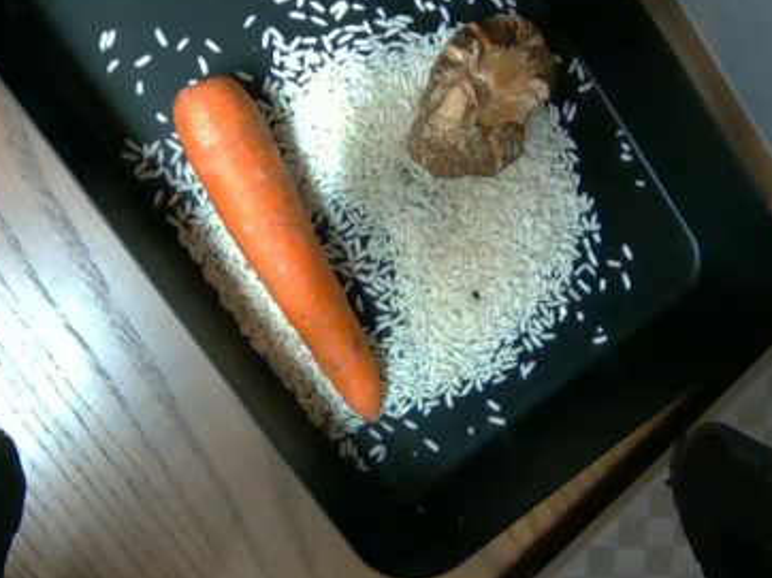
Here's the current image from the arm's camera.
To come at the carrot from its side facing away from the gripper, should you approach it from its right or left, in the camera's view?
Left
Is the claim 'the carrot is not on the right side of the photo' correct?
Yes
